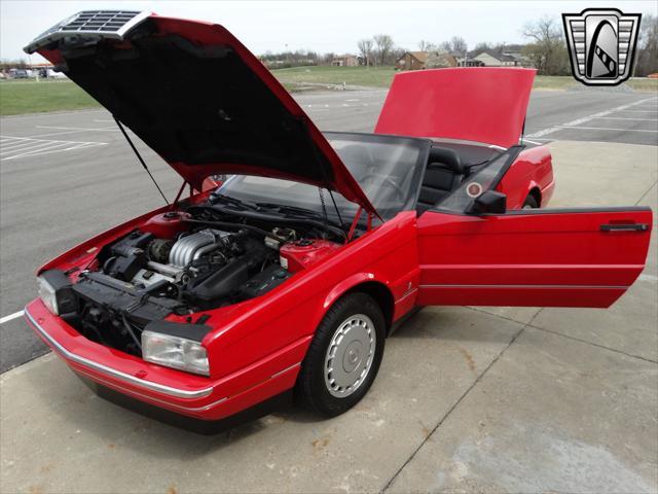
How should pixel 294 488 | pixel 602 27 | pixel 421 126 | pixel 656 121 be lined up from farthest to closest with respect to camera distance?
pixel 656 121
pixel 602 27
pixel 421 126
pixel 294 488

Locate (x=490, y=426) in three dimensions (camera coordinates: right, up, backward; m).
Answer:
(0.87, -0.96, -2.68)

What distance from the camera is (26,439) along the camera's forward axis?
105 inches

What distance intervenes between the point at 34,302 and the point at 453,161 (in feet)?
9.65

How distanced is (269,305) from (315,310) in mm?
285

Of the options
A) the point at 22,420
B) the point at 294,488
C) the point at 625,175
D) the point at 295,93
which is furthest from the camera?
the point at 295,93

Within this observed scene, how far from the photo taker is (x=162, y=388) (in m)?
2.12

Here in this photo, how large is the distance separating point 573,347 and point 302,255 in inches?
81.6

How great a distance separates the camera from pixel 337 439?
261 cm

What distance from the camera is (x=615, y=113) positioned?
20422 millimetres

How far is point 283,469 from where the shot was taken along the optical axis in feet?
7.97

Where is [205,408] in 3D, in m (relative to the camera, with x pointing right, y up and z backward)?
(-0.52, -0.68, -2.12)

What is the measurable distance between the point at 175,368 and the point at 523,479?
1.69m

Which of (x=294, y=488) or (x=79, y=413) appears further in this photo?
(x=79, y=413)

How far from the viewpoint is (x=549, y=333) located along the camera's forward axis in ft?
11.8

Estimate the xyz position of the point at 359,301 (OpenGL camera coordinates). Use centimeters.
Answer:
(16, -29, -270)

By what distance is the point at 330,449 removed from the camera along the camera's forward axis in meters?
2.54

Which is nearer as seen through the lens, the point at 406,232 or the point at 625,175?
the point at 406,232

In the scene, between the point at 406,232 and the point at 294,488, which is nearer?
the point at 294,488

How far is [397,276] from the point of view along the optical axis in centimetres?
296

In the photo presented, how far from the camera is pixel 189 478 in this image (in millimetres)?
2400

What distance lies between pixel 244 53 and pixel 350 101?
26.5 metres

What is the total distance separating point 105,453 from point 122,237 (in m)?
1.40
